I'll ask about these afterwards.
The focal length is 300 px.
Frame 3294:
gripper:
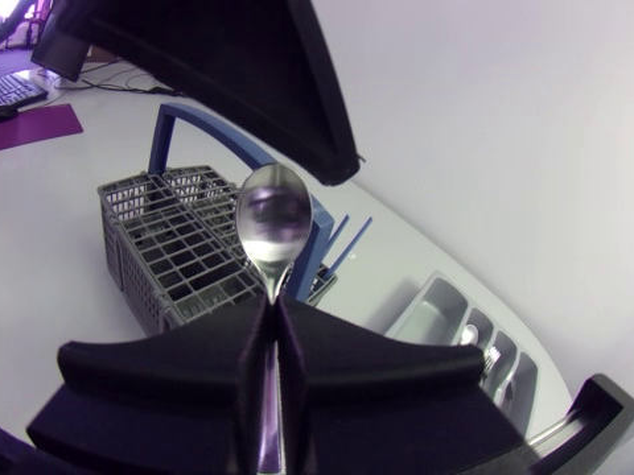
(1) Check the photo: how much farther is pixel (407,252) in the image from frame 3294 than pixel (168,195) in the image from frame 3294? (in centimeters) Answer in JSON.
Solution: {"answer_cm": 32.9}
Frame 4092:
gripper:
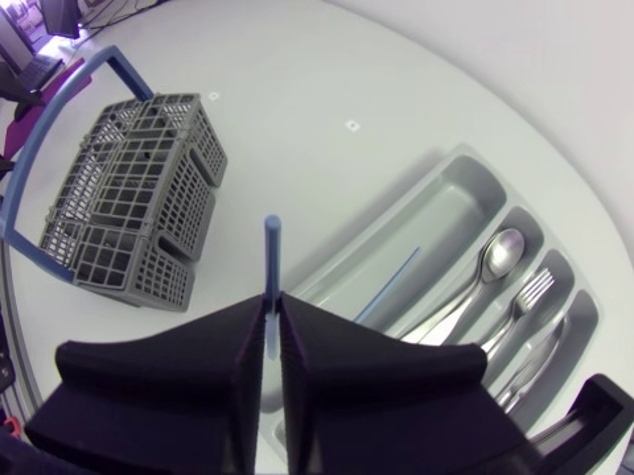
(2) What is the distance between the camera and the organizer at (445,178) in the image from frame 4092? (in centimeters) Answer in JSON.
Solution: {"answer_cm": 32.2}
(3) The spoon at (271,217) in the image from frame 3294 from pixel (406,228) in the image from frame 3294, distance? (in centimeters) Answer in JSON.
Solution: {"answer_cm": 62.8}
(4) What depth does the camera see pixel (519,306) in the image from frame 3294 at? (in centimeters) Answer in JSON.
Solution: {"answer_cm": 60.6}
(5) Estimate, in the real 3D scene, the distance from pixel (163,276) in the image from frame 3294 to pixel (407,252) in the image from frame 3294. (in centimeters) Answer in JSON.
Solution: {"answer_cm": 50.8}
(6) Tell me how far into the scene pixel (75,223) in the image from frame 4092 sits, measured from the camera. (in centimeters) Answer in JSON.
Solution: {"answer_cm": 22.0}
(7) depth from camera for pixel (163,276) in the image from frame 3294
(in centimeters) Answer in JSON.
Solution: {"answer_cm": 20.4}
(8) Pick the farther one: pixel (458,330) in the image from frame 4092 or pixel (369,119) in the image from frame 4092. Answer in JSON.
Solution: {"answer": "pixel (369,119) in the image from frame 4092"}
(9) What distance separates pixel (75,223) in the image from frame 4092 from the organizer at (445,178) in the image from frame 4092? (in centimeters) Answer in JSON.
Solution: {"answer_cm": 39.7}
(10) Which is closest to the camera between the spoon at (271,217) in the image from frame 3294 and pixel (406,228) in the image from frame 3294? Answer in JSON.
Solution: {"answer": "spoon at (271,217) in the image from frame 3294"}
